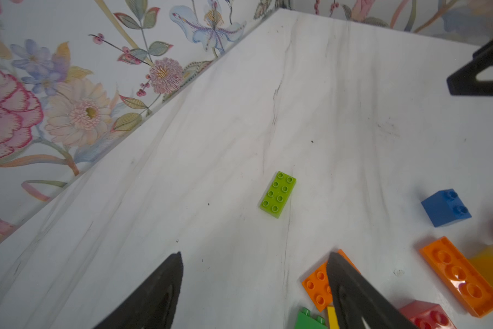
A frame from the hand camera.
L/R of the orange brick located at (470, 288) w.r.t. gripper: right
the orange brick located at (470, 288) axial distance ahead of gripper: 5.1 cm
